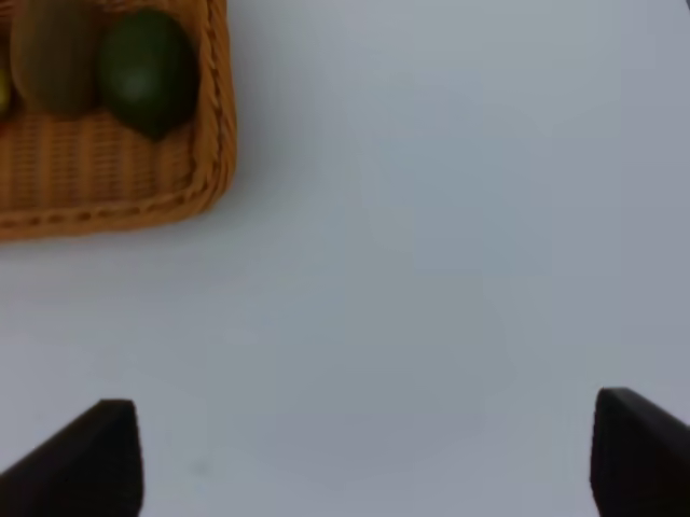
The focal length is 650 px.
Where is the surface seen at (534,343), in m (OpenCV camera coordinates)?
(0.114, 0.048, 0.388)

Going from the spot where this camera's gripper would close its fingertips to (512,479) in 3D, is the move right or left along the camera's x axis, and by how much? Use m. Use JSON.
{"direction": "right", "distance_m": 0.090}

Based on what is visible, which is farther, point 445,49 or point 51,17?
point 445,49

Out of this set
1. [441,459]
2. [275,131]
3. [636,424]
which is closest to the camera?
[636,424]

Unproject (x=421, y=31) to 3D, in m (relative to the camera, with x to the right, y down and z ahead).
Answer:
(0.054, -0.159, 0.451)

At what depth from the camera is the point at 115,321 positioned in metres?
0.398

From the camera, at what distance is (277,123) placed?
434mm

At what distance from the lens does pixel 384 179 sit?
1.380 ft

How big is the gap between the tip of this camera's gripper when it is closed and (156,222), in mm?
262

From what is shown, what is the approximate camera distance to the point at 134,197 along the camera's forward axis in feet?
1.319

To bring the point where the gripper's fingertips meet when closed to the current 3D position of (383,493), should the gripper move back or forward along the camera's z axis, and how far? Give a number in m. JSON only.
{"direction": "forward", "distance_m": 0.246}

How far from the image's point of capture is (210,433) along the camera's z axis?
0.378 metres

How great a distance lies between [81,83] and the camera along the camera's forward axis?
0.392 m

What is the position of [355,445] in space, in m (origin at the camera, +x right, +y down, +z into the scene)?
(0.007, 0.105, 0.374)

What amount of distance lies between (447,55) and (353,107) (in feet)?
0.247

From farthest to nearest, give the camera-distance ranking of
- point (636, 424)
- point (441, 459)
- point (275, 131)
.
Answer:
point (275, 131)
point (441, 459)
point (636, 424)

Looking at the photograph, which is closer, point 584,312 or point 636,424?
point 636,424

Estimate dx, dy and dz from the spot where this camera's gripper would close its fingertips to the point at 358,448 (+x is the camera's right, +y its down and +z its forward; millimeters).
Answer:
(4, 76, 254)

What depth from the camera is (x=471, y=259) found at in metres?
0.404

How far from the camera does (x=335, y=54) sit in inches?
17.63

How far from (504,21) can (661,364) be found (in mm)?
248

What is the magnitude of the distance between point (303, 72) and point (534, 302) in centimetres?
21.5

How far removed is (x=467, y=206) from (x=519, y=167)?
1.70 inches

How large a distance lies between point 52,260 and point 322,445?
204mm

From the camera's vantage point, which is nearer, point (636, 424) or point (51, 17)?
point (636, 424)

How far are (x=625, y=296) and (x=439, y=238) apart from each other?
0.116 m

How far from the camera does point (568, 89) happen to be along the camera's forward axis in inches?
17.14
